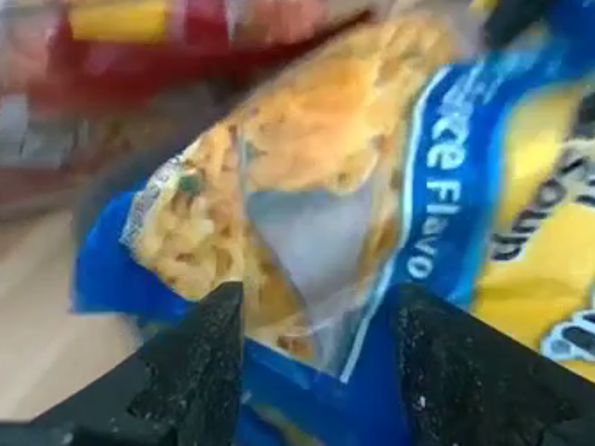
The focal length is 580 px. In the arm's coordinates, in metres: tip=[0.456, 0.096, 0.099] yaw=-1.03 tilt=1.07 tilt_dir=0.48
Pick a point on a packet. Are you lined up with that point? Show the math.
Packet: pixel (6, 91)
Where the gripper would land, going straight down: (314, 303)
Error right in the image ~ -0.089 m
Error up in the image ~ 0.089 m
Image right, in the arm's axes = (cos(yaw), sin(yaw)) = (cos(-1.03), sin(-1.03)) = (0.515, -0.857)
Image up, in the arm's axes = (-sin(yaw), cos(yaw)) = (0.857, 0.515)
Move = error right * image right + error up * image up = -0.089 * (0.515, -0.857) + 0.089 * (0.857, 0.515) = (0.030, 0.122) m
Goal = tip + move = (0.456, 0.096) + (0.030, 0.122) = (0.486, 0.218) m
Distance to move = sqrt(0.030**2 + 0.122**2) = 0.126 m
Lined up (within 0.02 m)? 0.126 >= 0.02, so no
